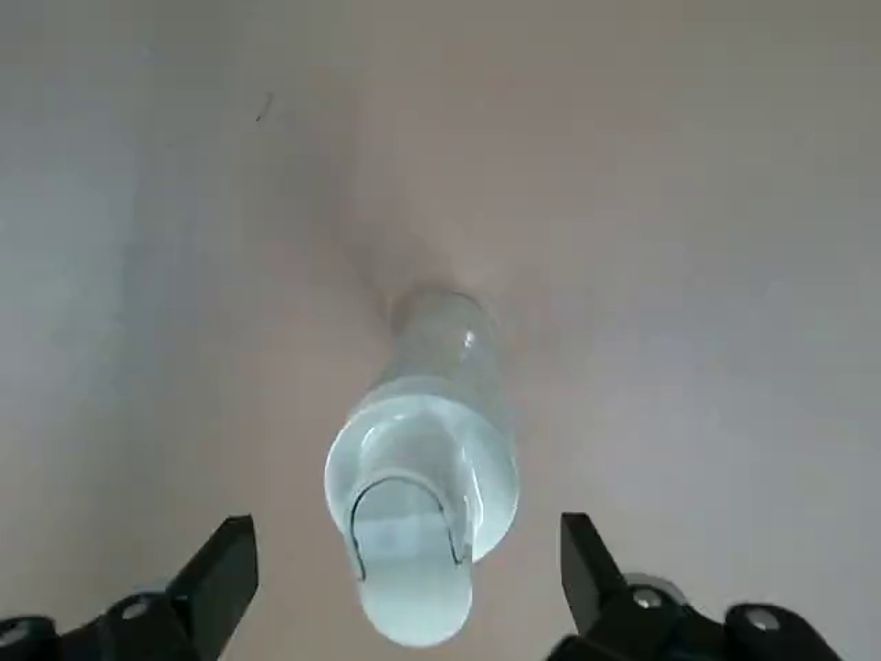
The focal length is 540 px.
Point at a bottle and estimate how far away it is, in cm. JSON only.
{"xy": [420, 471], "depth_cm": 13.7}
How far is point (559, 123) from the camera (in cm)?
34.6
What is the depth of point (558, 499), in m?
0.401
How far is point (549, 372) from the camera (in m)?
0.381
